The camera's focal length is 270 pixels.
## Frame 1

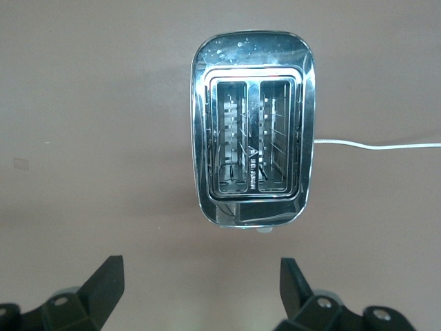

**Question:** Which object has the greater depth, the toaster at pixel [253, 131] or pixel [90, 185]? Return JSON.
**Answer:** {"value": "pixel [90, 185]"}

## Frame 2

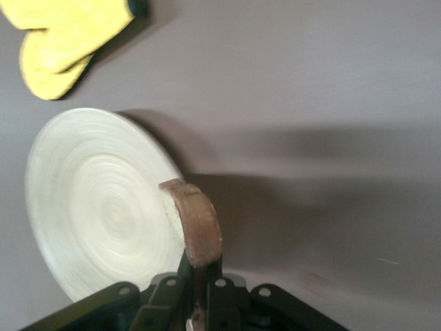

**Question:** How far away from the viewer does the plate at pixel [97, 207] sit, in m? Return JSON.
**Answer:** {"value_m": 0.370}

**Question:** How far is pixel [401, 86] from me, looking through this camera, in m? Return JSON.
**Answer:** {"value_m": 0.212}

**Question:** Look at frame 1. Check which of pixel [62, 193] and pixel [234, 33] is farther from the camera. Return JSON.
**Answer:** {"value": "pixel [62, 193]"}

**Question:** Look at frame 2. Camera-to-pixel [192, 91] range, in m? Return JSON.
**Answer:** {"value_m": 0.293}

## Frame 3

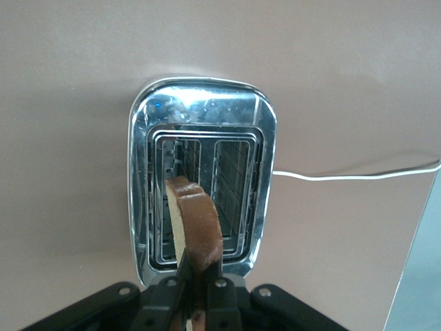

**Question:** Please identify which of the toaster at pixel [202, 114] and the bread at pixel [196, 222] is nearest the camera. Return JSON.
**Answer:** {"value": "bread"}

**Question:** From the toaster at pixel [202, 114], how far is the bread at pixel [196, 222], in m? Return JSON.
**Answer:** {"value_m": 0.139}

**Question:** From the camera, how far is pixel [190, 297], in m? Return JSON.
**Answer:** {"value_m": 0.130}

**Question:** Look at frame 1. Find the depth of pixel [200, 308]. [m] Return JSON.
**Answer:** {"value_m": 0.607}

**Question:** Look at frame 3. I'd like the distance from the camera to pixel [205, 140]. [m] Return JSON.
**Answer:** {"value_m": 0.265}

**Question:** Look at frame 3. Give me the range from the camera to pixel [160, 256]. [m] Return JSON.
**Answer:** {"value_m": 0.301}

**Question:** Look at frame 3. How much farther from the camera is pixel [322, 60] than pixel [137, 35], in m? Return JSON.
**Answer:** {"value_m": 0.083}

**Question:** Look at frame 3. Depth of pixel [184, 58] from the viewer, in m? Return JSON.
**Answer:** {"value_m": 0.406}

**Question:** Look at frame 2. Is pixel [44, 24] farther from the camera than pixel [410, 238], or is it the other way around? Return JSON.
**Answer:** {"value": "pixel [44, 24]"}

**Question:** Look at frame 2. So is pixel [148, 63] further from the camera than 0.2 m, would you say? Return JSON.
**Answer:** {"value": true}

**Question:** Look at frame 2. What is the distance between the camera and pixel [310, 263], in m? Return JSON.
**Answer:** {"value_m": 0.272}

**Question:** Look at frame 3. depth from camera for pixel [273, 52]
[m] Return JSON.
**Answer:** {"value_m": 0.438}

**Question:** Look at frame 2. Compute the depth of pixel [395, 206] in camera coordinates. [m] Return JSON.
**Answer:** {"value_m": 0.230}

